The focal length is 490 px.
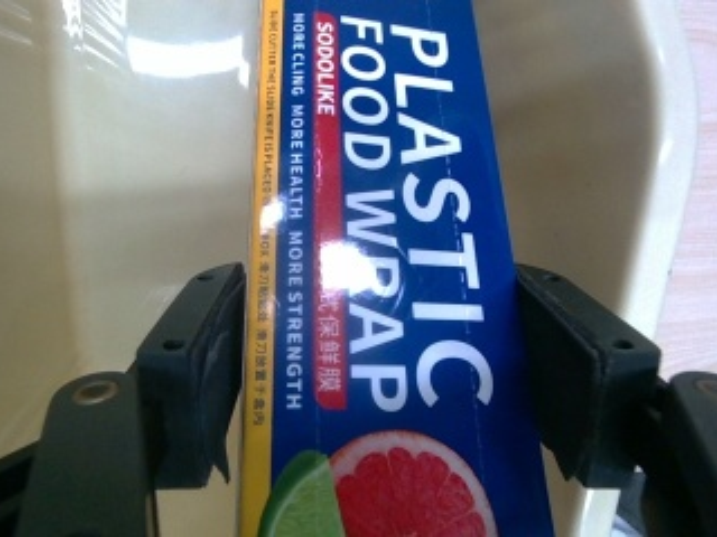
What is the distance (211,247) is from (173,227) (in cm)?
1.9

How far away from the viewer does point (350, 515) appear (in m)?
0.07

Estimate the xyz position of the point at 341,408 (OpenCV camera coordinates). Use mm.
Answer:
(-3, 22, 78)

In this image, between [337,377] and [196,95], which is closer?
[337,377]

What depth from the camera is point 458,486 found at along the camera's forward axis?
7.8 centimetres

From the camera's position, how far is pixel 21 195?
0.532ft

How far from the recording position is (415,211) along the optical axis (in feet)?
0.29

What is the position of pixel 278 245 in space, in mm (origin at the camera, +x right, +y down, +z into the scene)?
(-14, -4, 82)

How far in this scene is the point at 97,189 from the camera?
19.9 centimetres

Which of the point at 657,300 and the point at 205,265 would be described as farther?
the point at 205,265

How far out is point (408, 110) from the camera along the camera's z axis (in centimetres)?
9.4

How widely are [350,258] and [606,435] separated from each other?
0.05 metres

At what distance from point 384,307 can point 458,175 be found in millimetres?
30

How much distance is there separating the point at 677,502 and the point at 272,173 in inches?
2.97

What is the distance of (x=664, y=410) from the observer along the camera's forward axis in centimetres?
6.9

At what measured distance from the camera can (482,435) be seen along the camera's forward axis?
0.270 ft

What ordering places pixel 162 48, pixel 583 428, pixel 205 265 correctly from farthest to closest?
pixel 205 265 → pixel 162 48 → pixel 583 428

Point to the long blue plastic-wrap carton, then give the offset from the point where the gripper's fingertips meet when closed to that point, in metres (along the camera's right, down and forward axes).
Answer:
(397,278), offset (0.004, -0.005, -0.027)
